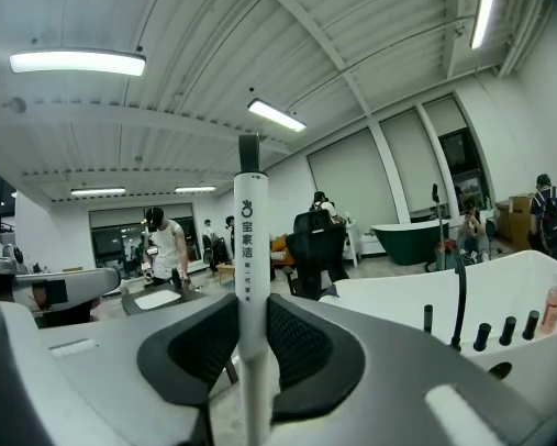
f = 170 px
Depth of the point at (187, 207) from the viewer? Approximately 487.7 centimetres
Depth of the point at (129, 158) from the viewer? Approximately 210.4 centimetres
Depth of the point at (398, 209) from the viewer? Approximately 274.4 centimetres
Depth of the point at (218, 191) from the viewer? Approximately 479.8 centimetres
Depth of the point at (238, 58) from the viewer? Approximately 119.5 centimetres
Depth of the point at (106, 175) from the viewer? Approximately 211.5 centimetres
